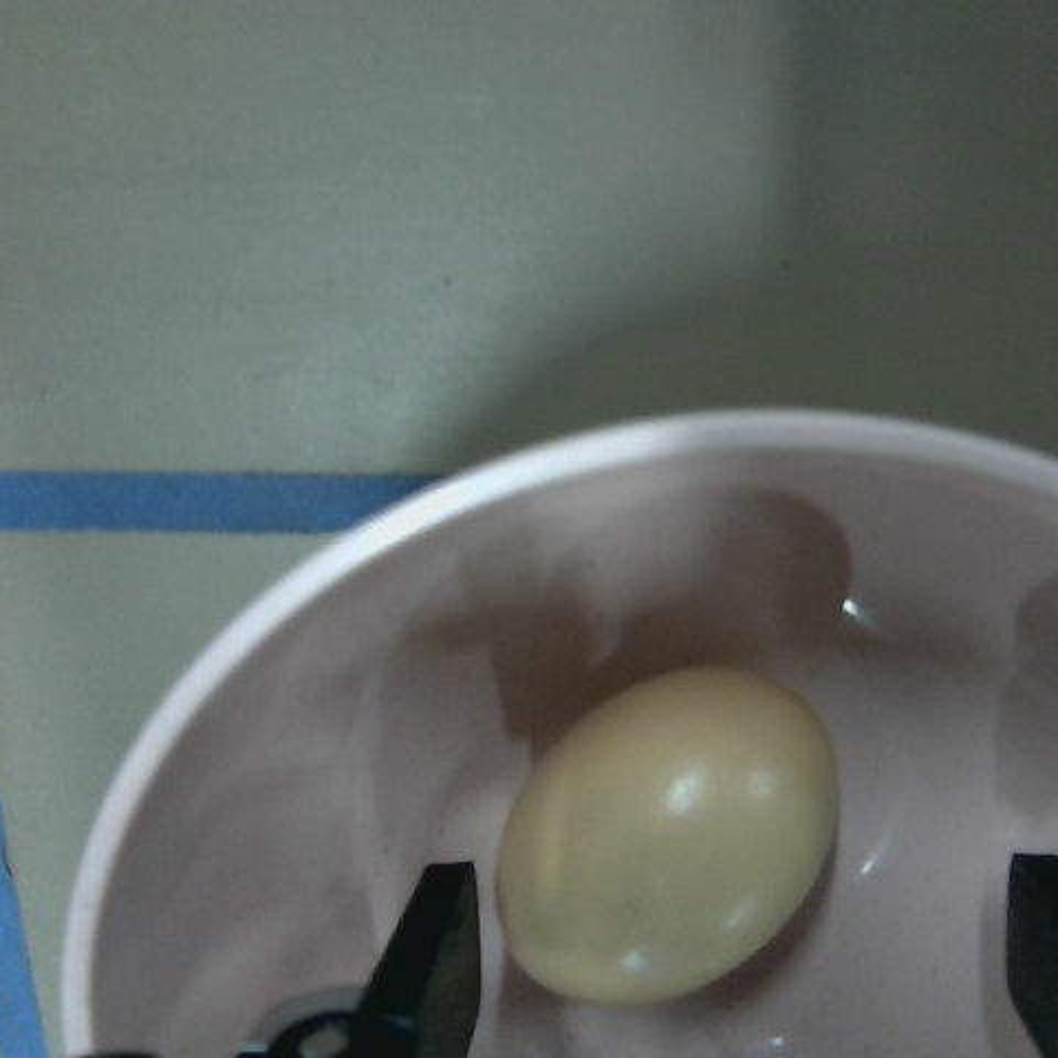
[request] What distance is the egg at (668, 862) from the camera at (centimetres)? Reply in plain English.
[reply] The distance between the lens and the egg at (668, 862) is 14.1 centimetres.
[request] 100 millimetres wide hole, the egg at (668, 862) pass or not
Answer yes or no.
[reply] Yes.
